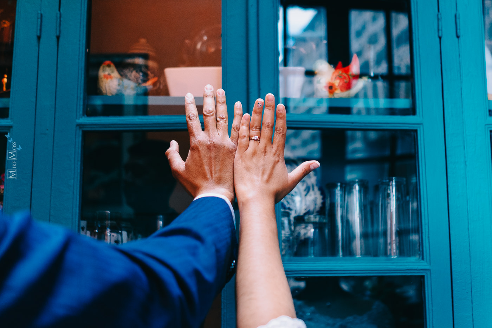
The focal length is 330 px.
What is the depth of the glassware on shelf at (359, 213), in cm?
101.0
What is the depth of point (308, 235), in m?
1.003
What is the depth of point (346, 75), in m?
1.027
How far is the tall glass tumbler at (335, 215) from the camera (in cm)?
103.1
